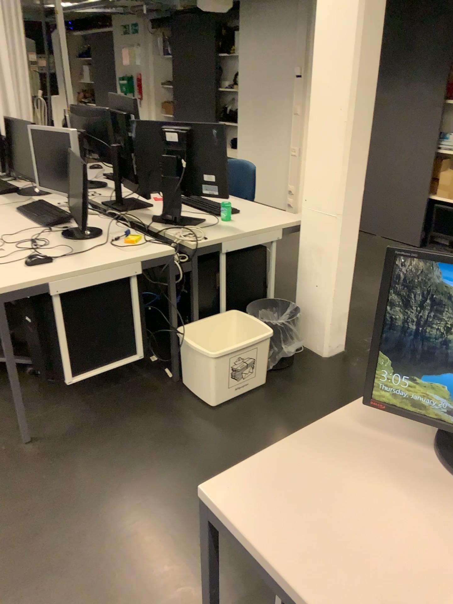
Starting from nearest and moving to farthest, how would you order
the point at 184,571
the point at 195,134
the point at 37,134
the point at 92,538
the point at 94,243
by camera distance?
the point at 184,571, the point at 92,538, the point at 94,243, the point at 195,134, the point at 37,134

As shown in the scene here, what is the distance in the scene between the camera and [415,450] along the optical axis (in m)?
1.08

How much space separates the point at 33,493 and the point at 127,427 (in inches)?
19.4

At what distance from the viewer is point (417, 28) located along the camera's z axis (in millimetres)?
4137

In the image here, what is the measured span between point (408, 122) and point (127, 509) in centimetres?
397

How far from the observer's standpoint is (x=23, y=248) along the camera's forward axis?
2.34 meters

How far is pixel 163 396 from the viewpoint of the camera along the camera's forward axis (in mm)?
2516

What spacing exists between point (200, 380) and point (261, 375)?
0.34 metres

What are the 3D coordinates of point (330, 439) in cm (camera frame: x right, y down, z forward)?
(23, 32, 112)

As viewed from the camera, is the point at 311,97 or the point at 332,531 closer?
the point at 332,531

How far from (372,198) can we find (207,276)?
9.12 feet

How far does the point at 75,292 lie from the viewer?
2.17 meters

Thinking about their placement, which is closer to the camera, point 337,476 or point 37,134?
point 337,476

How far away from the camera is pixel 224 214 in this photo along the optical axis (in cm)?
284

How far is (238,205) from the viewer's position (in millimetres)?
3062

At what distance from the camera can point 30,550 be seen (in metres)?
1.69

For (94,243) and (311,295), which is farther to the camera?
(311,295)

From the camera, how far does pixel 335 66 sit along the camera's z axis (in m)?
2.30

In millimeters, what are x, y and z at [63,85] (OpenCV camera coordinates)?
(-1472, -1914, 4578)

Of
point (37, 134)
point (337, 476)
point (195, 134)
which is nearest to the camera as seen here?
point (337, 476)

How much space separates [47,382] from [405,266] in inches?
77.4

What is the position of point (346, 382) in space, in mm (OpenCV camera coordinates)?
(635, 455, 2635)

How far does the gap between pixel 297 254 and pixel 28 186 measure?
6.13 ft
